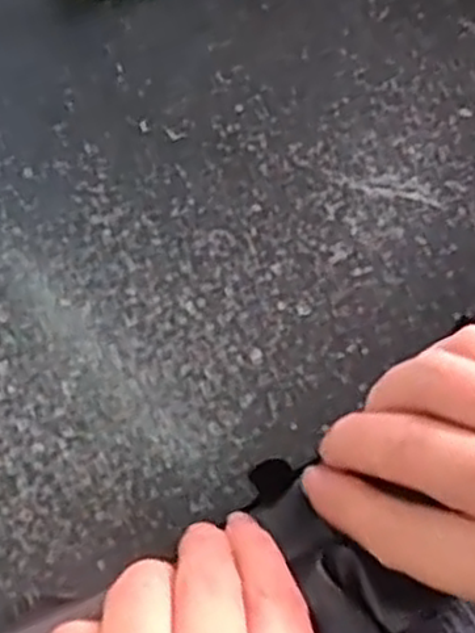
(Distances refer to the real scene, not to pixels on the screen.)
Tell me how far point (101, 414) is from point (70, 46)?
0.438 ft

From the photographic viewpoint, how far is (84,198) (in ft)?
1.050

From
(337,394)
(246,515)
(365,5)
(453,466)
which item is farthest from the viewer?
(365,5)

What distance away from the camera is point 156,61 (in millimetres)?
333

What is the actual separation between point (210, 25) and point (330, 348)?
128 millimetres

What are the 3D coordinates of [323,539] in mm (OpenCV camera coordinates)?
(26, 66, 270)

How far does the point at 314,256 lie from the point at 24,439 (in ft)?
0.382

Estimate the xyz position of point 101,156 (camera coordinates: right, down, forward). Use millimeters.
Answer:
(-48, -56, 324)

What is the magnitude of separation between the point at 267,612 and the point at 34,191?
166 mm

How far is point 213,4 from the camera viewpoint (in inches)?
13.33

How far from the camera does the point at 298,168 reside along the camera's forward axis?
1.075ft

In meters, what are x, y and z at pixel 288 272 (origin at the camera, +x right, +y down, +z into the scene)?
(0.018, -0.015, 0.319)

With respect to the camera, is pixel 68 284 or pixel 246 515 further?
pixel 68 284

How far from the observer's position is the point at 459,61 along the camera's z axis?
340 millimetres

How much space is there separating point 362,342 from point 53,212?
0.383 feet

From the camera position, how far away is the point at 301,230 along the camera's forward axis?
0.322 metres

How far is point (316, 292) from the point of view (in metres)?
0.318

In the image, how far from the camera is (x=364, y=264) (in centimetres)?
32.1

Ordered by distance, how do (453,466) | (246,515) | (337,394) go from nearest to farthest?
(453,466) < (246,515) < (337,394)

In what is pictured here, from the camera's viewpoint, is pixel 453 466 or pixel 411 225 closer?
pixel 453 466

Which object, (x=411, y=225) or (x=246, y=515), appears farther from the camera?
(x=411, y=225)

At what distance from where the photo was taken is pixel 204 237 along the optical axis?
1.049 feet

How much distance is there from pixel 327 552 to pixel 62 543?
0.088 meters
